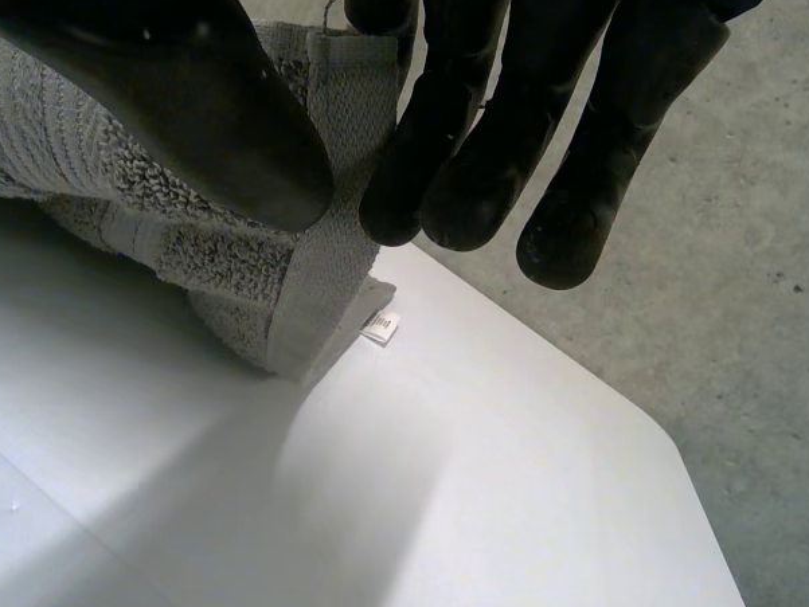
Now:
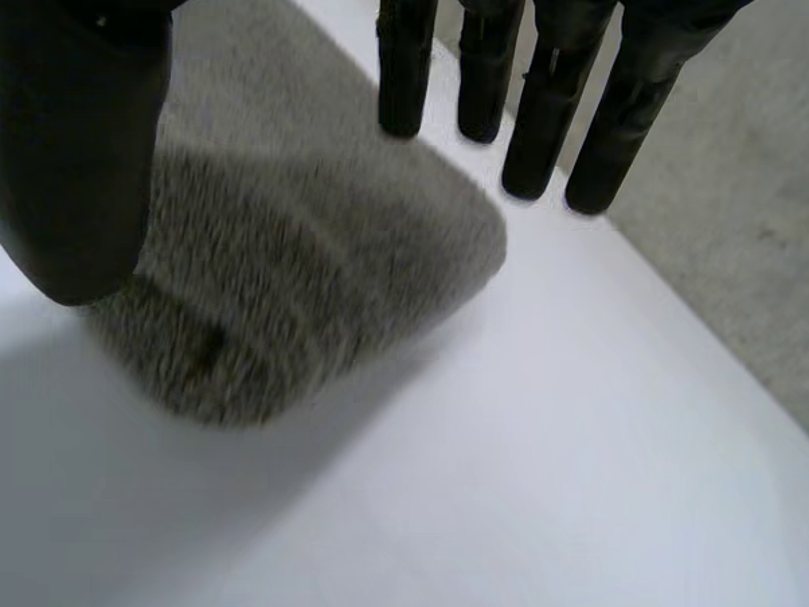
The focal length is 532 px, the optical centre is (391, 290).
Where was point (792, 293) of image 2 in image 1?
[594, 287]
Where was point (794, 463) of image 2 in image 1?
[629, 436]
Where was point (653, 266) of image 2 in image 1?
[478, 288]
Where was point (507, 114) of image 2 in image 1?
hidden
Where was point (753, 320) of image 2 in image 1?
[572, 318]
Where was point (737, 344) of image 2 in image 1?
[566, 343]
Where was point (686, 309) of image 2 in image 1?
[513, 320]
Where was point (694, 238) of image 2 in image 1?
[504, 256]
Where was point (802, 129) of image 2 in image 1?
[558, 148]
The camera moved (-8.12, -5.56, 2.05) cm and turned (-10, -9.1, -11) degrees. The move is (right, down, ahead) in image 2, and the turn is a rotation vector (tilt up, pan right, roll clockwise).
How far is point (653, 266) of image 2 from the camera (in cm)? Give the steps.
Match in image 1: (478, 288)
Lens distortion: small
Without the rotation = (478, 288) rotated by (10, 9.1, 11) degrees = (577, 219)
Shift in x = 577 - 653 = -76 px
Pixels from centre = 577 - 391 = 186 px
Depth = (focal length × move right - pixels from centre × move ahead) / shift = (532 × (-8.12) - 186 × 2.05) / (-76) = (-4319.84 - 381.3) / (-76) = -4701.14 / (-76) = 61.9 cm
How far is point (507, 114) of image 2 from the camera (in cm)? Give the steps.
Match in image 1: hidden, so can't triangulate
Depth by eye ≈ 62.2 cm
